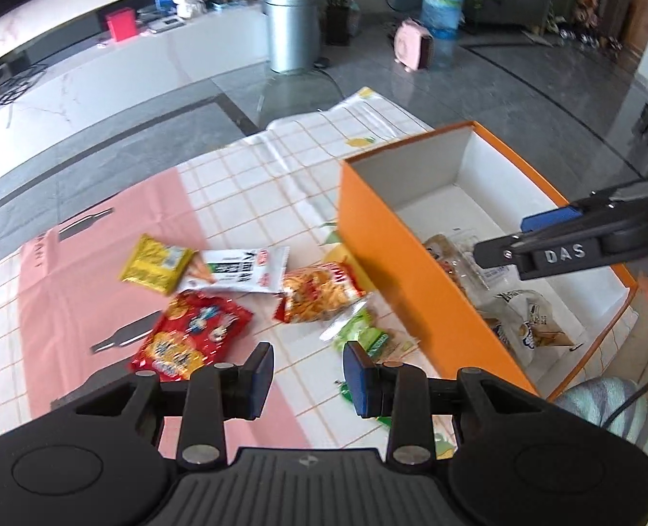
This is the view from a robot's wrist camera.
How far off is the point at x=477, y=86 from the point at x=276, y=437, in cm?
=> 185.4 centimetres
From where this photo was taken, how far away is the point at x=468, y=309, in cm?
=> 26.3 centimetres
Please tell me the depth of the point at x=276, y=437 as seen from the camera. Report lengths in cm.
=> 30.7 centimetres
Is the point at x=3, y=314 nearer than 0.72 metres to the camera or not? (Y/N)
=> Y
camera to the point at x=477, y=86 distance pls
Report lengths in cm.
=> 156.9 centimetres
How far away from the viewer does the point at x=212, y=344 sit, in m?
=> 0.333 metres
